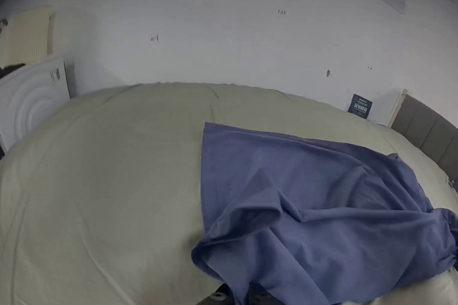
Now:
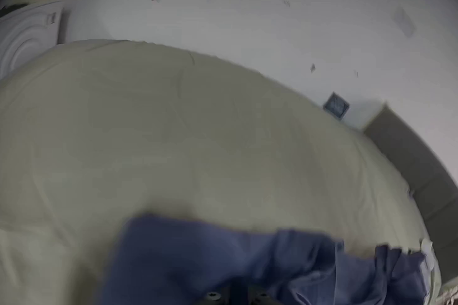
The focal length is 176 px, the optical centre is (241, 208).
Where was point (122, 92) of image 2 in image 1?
[166, 152]
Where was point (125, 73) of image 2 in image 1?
[159, 126]
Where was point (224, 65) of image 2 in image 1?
[249, 96]
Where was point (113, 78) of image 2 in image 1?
[148, 135]
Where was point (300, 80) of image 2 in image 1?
[319, 89]
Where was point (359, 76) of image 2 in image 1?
[373, 71]
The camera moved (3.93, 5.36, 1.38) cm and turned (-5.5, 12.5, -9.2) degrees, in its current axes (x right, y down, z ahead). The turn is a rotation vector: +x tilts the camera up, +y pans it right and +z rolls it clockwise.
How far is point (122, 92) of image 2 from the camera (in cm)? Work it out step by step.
In image 1: (166, 152)
Lens distortion: too large to triangulate
Estimated depth: about 20.3 cm
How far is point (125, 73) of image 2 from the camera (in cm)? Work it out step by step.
In image 1: (159, 126)
Lens distortion: too large to triangulate
Estimated depth: about 23.8 cm
